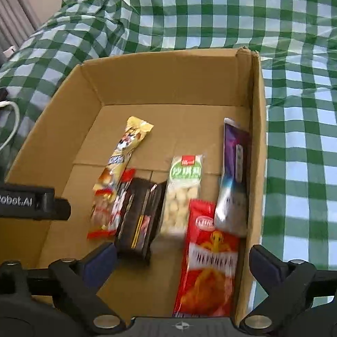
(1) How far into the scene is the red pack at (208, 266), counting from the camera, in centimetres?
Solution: 24 centimetres.
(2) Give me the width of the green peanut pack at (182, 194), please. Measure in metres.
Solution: 0.04 metres.
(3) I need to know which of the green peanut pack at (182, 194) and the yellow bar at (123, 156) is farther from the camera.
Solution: The yellow bar.
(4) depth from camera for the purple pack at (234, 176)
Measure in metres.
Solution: 0.29 metres.
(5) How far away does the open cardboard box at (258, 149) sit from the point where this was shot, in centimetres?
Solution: 22 centimetres.
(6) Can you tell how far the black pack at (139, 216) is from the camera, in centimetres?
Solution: 29 centimetres.
